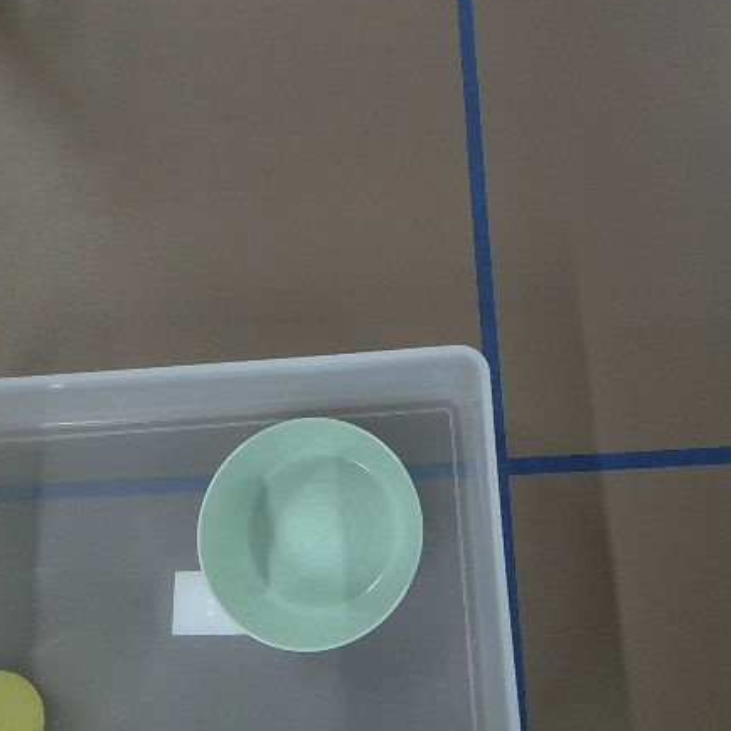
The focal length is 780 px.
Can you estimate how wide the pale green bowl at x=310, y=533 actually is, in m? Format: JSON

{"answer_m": 0.123}

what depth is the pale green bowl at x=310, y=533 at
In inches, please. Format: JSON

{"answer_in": 17.9}

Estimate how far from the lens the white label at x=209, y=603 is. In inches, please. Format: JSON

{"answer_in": 17.6}

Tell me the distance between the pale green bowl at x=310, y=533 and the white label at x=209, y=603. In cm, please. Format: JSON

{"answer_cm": 6.9}

